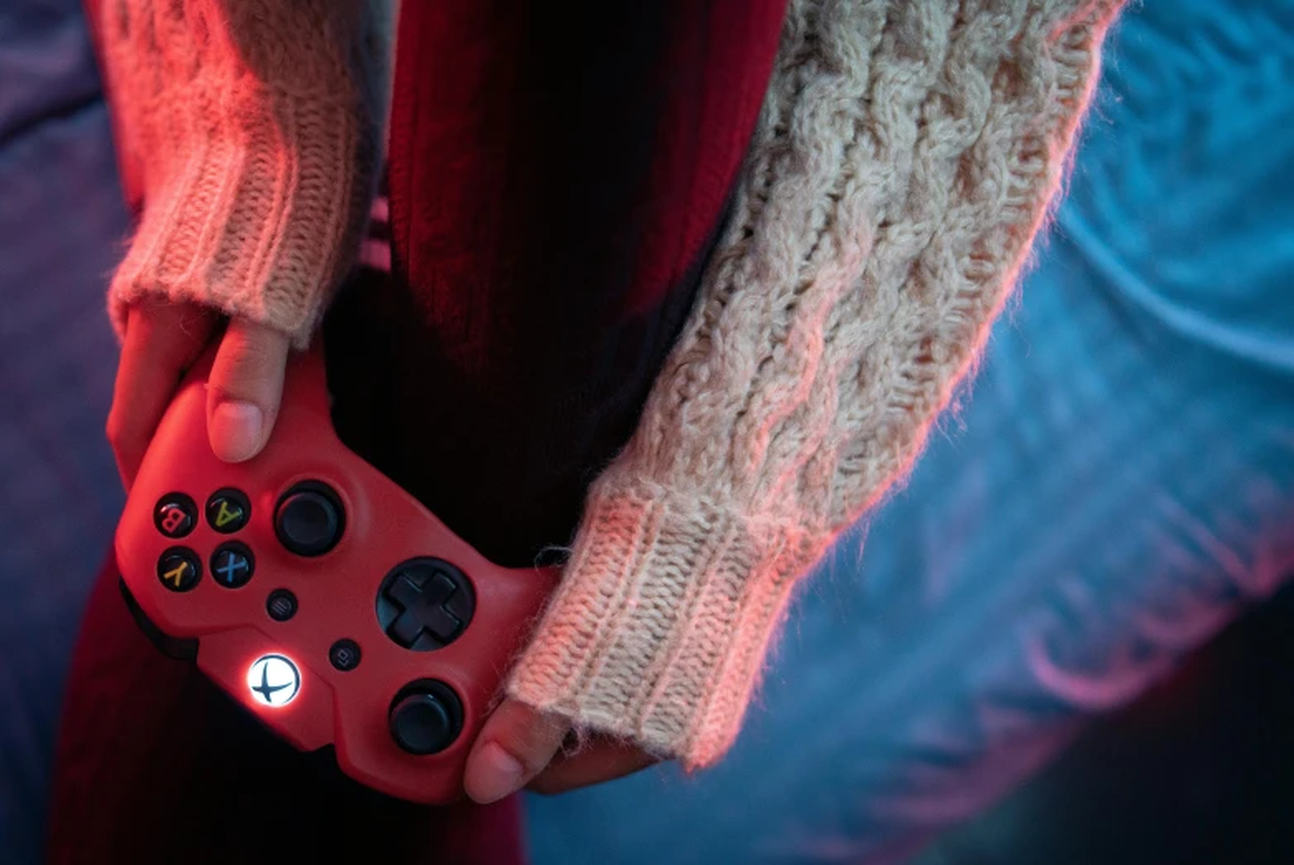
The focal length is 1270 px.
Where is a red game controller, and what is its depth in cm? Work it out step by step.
Location: (321, 592)
Edge pixels: (153, 444), (480, 725)
Apparent size = √((480 − 153)² + (725 − 444)²) = 431 px
Actual size ≈ 11.6 cm
Depth = focal length × actual size ÷ apparent size = 1270 × 11.6 ÷ 431 = 34.2 cm
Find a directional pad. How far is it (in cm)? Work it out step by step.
Location: (426, 604)
Edge pixels: (378, 619), (470, 589)
Apparent size = √((470 − 378)² + (619 − 589)²) = 97 px
Actual size ≈ 2.6 cm
Depth = focal length × actual size ÷ apparent size = 1270 × 2.6 ÷ 97 = 34.0 cm
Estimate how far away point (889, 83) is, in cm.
32.0
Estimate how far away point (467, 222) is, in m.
0.290
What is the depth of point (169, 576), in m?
0.339
